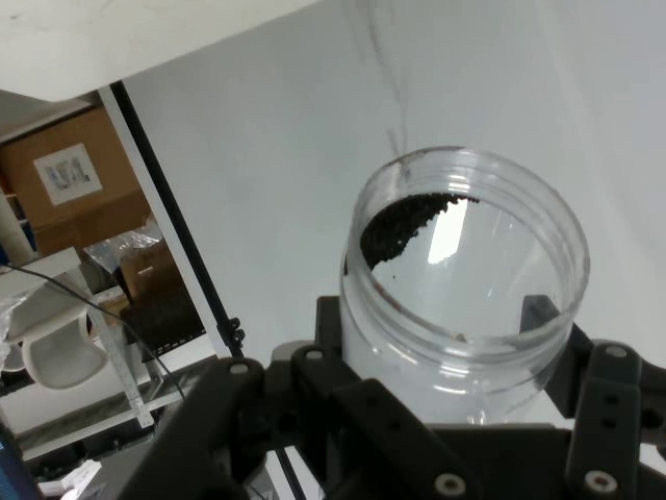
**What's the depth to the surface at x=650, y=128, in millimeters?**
Close to 982 mm.

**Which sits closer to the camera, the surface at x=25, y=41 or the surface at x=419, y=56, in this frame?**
the surface at x=25, y=41

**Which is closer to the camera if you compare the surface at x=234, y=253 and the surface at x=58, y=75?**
The surface at x=58, y=75, it seems.

